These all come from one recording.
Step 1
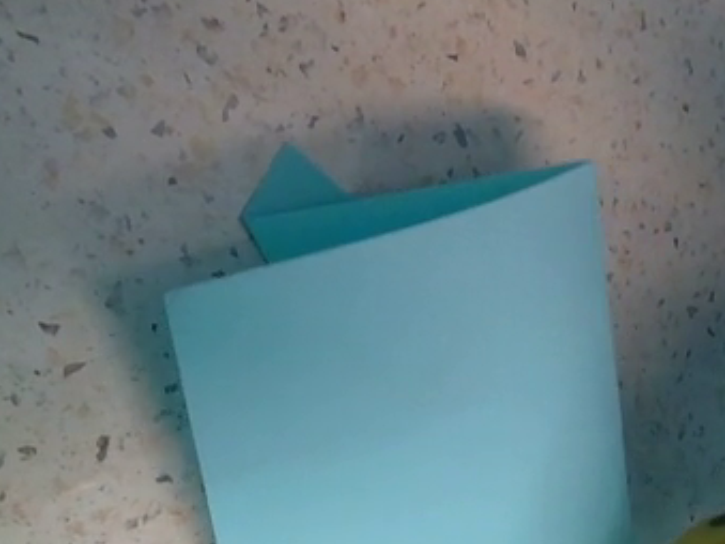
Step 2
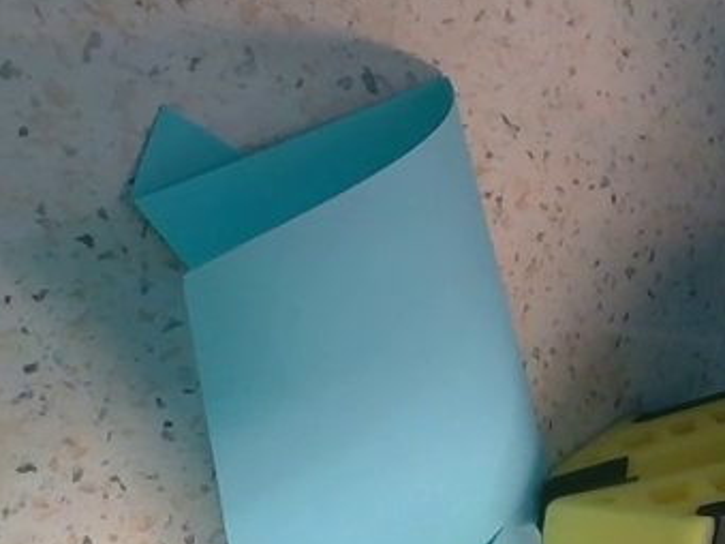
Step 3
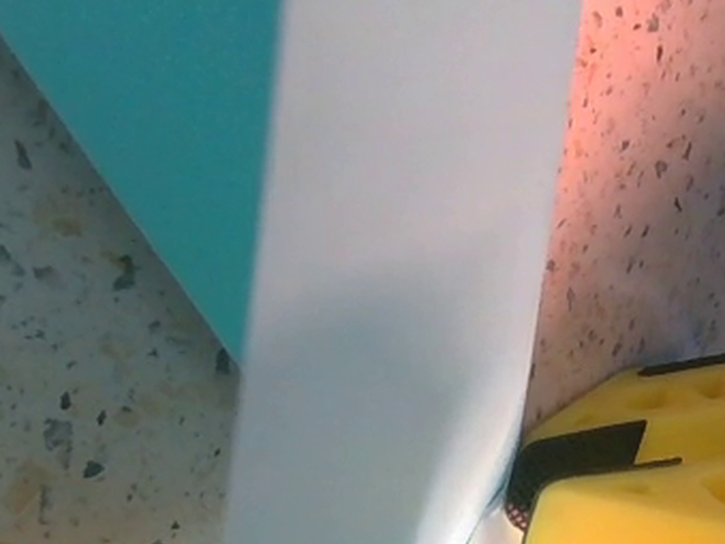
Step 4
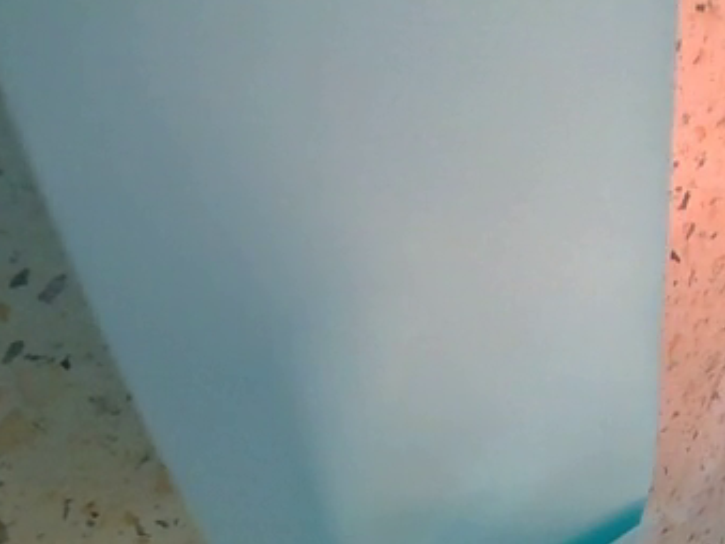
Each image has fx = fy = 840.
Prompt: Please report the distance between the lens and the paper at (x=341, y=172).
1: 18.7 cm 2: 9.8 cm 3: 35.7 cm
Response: 2: 9.8 cm

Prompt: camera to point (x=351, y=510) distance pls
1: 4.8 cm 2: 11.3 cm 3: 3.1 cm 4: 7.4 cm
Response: 2: 11.3 cm

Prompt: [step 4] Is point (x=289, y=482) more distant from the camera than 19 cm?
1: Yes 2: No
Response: 2: No

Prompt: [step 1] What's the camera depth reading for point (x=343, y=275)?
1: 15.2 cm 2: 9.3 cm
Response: 1: 15.2 cm

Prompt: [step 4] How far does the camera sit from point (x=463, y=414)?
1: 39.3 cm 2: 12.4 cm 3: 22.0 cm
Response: 2: 12.4 cm

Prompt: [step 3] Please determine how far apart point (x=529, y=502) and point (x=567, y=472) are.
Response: 0.8 cm.

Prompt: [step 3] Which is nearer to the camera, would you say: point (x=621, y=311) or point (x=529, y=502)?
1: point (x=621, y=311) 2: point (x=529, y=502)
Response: 2: point (x=529, y=502)

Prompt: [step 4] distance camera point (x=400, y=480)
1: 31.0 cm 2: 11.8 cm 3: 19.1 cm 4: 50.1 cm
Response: 2: 11.8 cm

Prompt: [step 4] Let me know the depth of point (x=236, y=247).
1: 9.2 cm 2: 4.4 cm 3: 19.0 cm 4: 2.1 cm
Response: 1: 9.2 cm

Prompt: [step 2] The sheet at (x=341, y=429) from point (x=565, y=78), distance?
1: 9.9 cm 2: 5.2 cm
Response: 1: 9.9 cm

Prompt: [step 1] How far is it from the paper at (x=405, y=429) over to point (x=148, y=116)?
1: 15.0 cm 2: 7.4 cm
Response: 2: 7.4 cm

